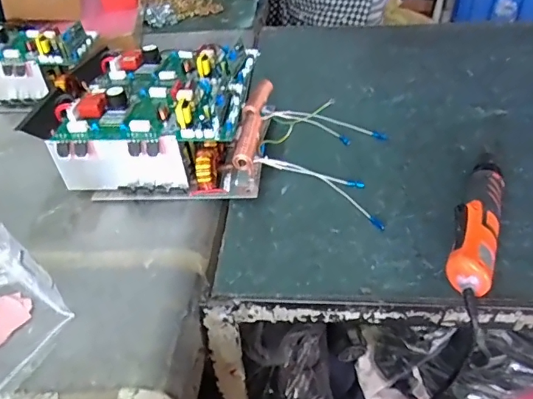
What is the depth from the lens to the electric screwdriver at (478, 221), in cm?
53.3
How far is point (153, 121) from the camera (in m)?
0.60
